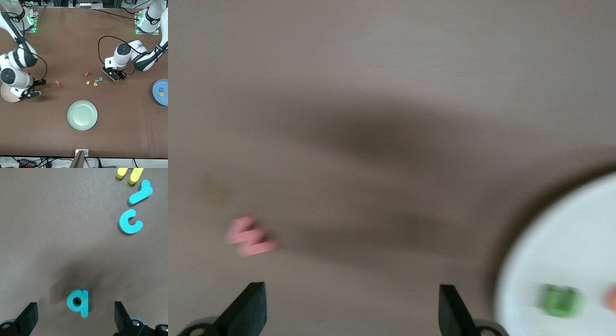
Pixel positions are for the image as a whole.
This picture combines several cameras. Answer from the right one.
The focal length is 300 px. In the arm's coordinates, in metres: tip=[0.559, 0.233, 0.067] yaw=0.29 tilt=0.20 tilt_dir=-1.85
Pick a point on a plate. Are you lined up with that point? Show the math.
Plate: at (562, 251)
Spot straight below the gripper: (369, 233)
Error right in the picture: about 0.143 m
Error up in the picture: about -0.006 m
Picture right, in the arm's axes = (cos(yaw), sin(yaw)) = (cos(0.29), sin(0.29)) = (0.958, 0.286)
Picture up, in the arm's axes = (-sin(yaw), cos(yaw)) = (-0.286, 0.958)
Move = error right * picture right + error up * picture up = 0.143 * (0.958, 0.286) + (-0.006) * (-0.286, 0.958) = (0.139, 0.035) m
Goal = tip + move = (0.559, 0.233) + (0.139, 0.035) = (0.698, 0.268) m
Distance to move = sqrt(0.139^2 + 0.035^2) = 0.143 m
Lined up (within 0.02 m)? 0.143 >= 0.02, so no
